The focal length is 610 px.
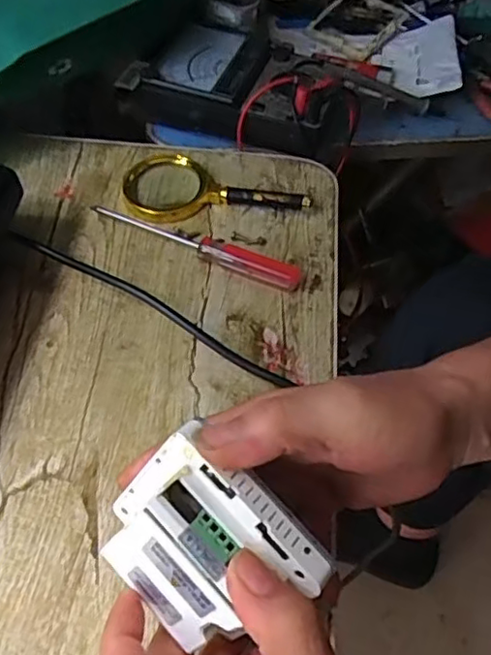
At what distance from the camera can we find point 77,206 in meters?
0.492

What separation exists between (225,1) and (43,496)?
475mm

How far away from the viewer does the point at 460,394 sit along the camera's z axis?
0.932ft

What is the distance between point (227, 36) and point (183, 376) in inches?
14.36

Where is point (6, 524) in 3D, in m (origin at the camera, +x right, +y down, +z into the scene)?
(-0.136, 0.112, 0.351)

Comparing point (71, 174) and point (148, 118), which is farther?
point (148, 118)

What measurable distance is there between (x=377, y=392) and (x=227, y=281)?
0.217 m

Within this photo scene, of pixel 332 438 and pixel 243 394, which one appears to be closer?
pixel 332 438

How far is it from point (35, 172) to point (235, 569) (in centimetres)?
39.6

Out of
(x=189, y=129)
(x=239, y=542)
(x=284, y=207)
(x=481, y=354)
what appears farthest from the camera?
(x=189, y=129)

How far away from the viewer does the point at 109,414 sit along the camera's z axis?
0.390 metres

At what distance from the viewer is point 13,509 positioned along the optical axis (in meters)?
0.356

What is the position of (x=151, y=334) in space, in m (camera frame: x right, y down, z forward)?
(-0.065, 0.005, 0.425)

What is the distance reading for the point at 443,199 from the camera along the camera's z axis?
0.949 m

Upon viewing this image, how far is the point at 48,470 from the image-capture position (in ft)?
1.211

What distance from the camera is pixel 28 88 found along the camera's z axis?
63.6cm

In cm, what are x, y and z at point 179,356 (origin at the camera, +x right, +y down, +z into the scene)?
(-4.5, 1.9, 41.6)

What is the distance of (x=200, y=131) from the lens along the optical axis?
1.820ft

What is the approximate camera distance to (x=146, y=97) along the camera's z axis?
0.542 meters

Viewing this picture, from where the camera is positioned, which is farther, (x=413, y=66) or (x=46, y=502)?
(x=413, y=66)

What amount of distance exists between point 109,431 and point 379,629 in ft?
1.800

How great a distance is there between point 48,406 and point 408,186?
0.699m

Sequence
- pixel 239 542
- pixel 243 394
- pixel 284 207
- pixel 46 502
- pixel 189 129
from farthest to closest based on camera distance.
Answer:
pixel 189 129
pixel 284 207
pixel 243 394
pixel 46 502
pixel 239 542
